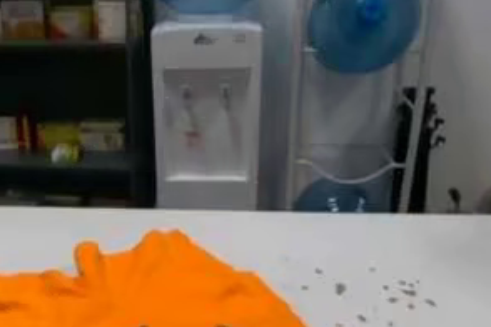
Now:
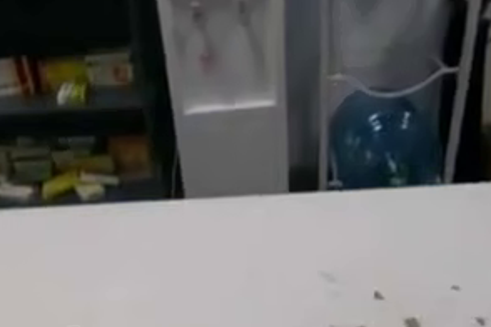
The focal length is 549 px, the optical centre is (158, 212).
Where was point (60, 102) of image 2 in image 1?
[54, 160]
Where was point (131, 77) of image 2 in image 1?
[120, 145]
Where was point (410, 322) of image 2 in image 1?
[338, 286]
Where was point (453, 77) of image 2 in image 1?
[400, 172]
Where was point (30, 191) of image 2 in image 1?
hidden
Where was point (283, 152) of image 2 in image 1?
hidden
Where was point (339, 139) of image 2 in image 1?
hidden
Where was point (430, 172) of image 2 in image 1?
hidden
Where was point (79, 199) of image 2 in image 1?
hidden
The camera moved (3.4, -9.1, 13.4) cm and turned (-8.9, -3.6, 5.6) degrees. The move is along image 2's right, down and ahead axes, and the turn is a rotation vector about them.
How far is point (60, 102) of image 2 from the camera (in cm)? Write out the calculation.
In image 1: (54, 160)
Lens distortion: small
Without the rotation = (54, 160) rotated by (8.9, 3.6, -5.6) degrees = (78, 82)
Parallax in y = 82 - 102 = -20 px
Pixels from centre = 82 - 212 = -130 px
Depth = (focal length · move down - pixels from centre · move ahead) / parallax = (549 · (-9.1) - (-130) · 13.4) / (-20) = (-4995.9 - (-1742)) / (-20) = -3253.9 / (-20) = 162.7 cm
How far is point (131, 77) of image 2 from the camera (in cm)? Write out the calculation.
In image 1: (120, 145)
Lens distortion: small
Without the rotation = (120, 145) rotated by (8.9, 3.6, -5.6) degrees = (143, 59)
Parallax in y = 59 - 77 = -18 px
Pixels from centre = 59 - 212 = -153 px
Depth = (focal length · move down - pixels from centre · move ahead) / parallax = (549 · (-9.1) - (-153) · 13.4) / (-18) = (-4995.9 - (-2050.2)) / (-18) = -2945.7 / (-18) = 163.6 cm
